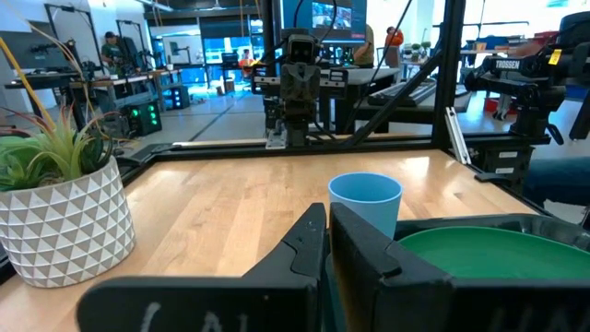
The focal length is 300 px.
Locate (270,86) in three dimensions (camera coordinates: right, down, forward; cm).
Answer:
(-5.2, -16.0, 57.9)

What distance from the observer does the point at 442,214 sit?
18.06 inches

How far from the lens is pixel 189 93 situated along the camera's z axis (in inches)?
215.75

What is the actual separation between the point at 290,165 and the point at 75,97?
4.165m

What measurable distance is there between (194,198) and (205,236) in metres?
0.136

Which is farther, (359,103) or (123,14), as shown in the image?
(123,14)

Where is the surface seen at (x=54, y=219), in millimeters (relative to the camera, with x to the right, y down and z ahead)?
(-255, 53, 311)

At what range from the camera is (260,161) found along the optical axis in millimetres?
724

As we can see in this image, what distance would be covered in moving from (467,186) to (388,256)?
0.559 meters

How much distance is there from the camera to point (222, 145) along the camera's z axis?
81.1cm

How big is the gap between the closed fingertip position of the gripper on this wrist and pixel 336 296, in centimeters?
22.9

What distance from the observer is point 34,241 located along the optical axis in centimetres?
31.1

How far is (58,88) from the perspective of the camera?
360.4 centimetres

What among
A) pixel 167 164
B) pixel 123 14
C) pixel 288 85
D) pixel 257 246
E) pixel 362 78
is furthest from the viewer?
pixel 123 14

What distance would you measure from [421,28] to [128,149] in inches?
177.76

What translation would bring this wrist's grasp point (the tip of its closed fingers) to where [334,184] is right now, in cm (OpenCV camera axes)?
(3.1, -0.1, 22.4)

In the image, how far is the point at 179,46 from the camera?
205.96 inches

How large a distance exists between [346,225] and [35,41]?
4883mm

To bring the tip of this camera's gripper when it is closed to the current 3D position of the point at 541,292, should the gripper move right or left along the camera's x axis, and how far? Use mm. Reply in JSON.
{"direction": "right", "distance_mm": 19}

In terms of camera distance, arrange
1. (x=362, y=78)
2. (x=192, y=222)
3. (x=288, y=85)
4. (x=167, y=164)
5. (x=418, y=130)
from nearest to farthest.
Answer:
(x=192, y=222), (x=288, y=85), (x=167, y=164), (x=418, y=130), (x=362, y=78)

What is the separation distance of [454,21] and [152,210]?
28.77 inches

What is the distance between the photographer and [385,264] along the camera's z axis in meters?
0.063

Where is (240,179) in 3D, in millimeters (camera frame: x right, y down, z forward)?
(-119, 22, 623)

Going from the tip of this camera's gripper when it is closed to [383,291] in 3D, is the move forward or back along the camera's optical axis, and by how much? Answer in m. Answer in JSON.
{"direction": "back", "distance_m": 0.054}

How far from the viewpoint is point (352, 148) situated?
75.5cm

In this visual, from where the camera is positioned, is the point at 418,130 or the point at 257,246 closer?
the point at 257,246

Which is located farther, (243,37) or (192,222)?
(243,37)
